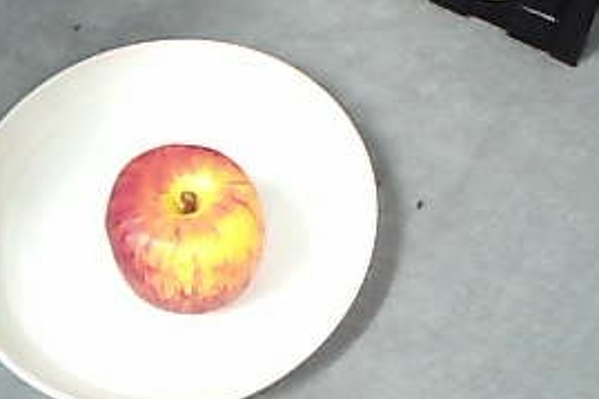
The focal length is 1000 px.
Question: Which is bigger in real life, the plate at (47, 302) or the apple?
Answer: The plate

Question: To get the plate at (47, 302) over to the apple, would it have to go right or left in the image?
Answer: Right

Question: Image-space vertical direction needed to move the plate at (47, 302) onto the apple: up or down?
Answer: Up

